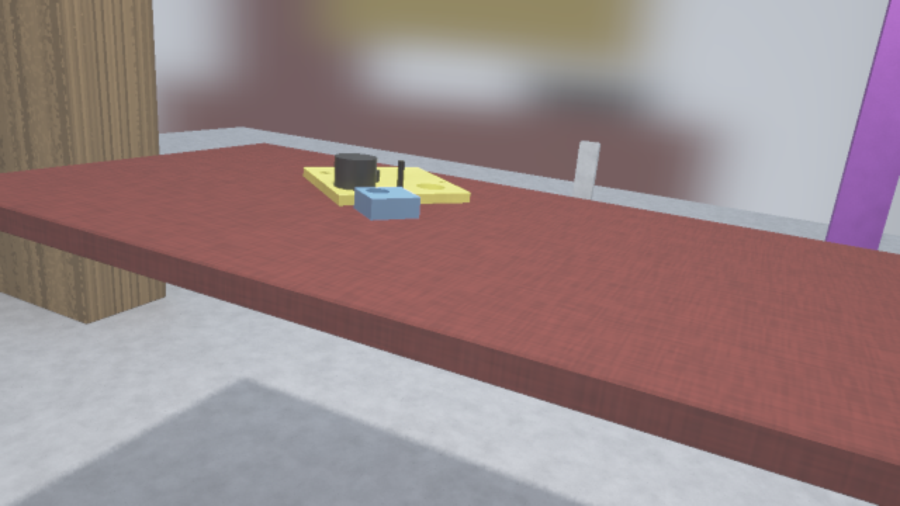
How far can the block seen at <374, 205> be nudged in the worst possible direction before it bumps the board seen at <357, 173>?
0.5in
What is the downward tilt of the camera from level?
17°
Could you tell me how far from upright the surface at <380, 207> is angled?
0°
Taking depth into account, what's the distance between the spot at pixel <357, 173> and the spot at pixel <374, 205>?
3.6in
